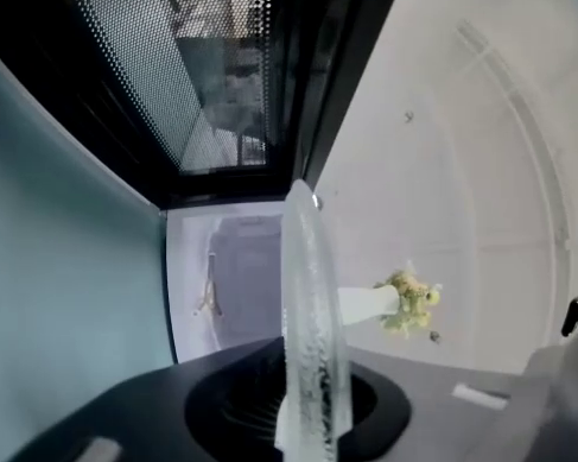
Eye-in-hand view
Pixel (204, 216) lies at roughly 0.265 m from the camera.
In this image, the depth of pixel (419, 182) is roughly 2.592 m.
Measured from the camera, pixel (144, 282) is 0.196 m away.
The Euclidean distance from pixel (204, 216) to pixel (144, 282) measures 0.130 m.
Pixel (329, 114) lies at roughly 0.131 m from the camera.
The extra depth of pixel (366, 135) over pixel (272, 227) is 2.824 m.
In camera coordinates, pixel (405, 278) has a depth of 0.398 m.
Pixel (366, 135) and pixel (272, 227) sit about 3.774 m from each other.
